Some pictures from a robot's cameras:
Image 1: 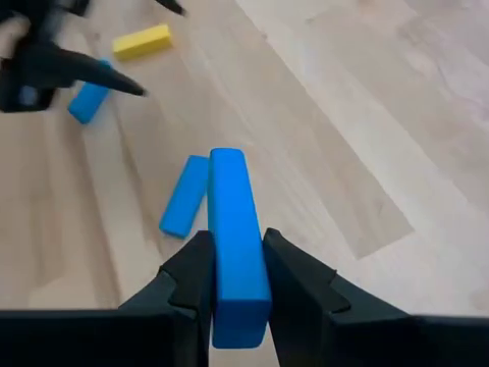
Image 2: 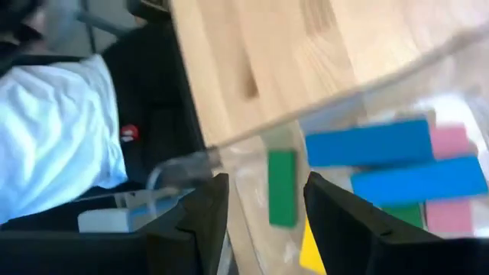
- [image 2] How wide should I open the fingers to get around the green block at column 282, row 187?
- 2.7 centimeters
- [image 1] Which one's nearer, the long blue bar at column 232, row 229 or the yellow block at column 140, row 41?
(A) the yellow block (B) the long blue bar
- B
